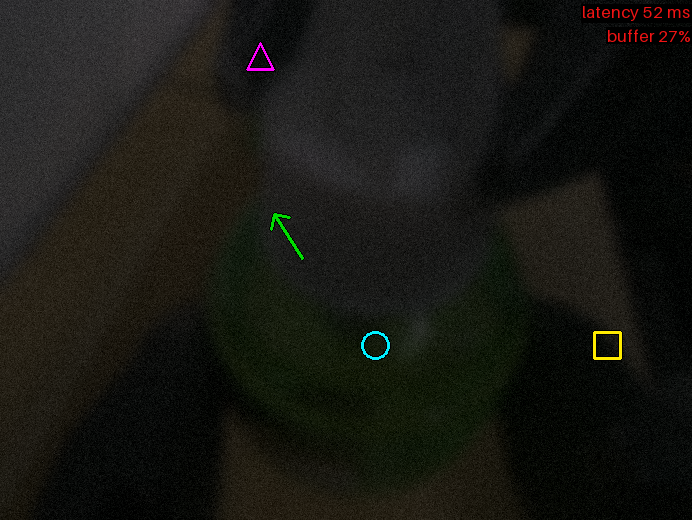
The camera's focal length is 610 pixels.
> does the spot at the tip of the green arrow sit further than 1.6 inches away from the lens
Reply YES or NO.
YES.
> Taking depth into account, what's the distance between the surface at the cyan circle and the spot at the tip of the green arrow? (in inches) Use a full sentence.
Going straight from the surface at the cyan circle to the spot at the tip of the green arrow covers 0.7 inches.
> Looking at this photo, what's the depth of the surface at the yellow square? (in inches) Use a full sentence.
The surface at the yellow square sits 2.9 inches from the camera.
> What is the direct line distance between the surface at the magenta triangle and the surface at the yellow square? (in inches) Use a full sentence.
distance from the surface at the magenta triangle to the surface at the yellow square is roughly 2.1 inches
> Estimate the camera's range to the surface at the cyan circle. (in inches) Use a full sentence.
The distance between the lens and the surface at the cyan circle is 2.6 inches.
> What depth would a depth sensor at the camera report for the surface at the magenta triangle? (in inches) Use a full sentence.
Looking through the camera, the surface at the magenta triangle is about 2.6 inches away.
